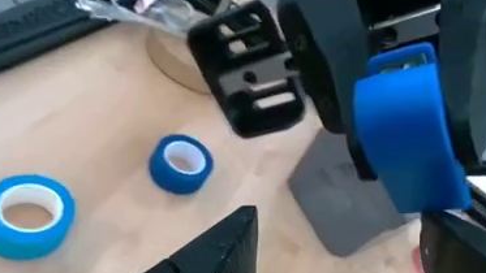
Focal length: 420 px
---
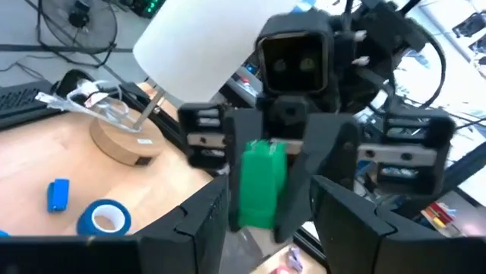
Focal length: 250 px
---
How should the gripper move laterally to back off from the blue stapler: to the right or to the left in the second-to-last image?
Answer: Left
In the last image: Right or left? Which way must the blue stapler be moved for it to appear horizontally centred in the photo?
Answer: Right
